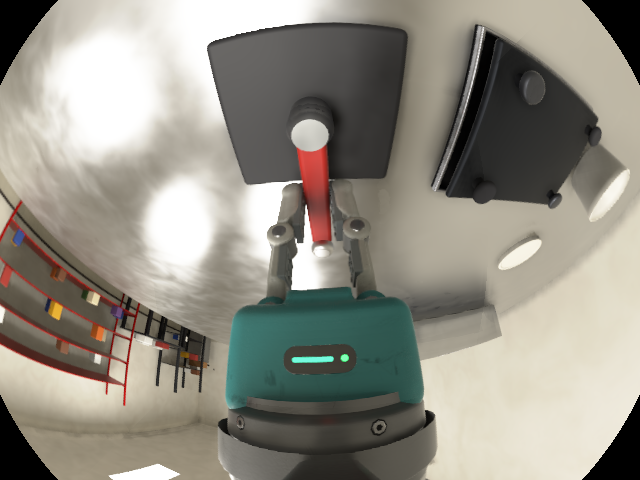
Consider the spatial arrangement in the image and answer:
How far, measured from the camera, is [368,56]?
0.074 metres

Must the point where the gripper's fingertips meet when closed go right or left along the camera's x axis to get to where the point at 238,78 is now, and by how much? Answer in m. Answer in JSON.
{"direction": "left", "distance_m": 0.040}

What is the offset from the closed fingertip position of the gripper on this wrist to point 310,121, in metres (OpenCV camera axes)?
(-0.003, -0.028, -0.040)

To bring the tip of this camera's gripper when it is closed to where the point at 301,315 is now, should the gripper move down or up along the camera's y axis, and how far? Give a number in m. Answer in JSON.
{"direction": "down", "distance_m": 0.042}

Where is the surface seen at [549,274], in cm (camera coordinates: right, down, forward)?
(81.8, 12.3, 43.9)

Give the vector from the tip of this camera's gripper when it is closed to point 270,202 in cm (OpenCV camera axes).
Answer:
(-4.2, -1.3, 6.4)

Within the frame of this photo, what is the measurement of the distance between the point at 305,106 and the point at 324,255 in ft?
0.330

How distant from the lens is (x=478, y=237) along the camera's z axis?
235mm

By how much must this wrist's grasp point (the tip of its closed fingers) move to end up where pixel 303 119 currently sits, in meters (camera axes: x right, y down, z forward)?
(-0.006, -0.029, -0.040)

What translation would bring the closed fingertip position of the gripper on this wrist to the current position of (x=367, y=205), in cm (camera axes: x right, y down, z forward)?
(4.4, -1.1, 7.0)

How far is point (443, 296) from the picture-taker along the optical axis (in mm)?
425

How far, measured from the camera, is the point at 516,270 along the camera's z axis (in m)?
0.352

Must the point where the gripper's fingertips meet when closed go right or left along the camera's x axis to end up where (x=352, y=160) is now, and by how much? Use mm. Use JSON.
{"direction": "right", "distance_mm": 22}

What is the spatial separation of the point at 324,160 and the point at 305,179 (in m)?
0.015

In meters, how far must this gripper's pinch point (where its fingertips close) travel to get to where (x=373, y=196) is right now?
0.080

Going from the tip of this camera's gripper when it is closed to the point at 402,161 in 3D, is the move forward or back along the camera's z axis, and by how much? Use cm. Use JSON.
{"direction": "forward", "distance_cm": 3.0}

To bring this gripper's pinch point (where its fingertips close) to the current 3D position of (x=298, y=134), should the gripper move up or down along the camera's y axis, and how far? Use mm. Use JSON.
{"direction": "up", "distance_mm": 24}

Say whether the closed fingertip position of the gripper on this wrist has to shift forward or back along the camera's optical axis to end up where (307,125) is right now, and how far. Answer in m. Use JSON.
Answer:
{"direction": "back", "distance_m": 0.039}

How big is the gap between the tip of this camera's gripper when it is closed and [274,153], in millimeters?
42
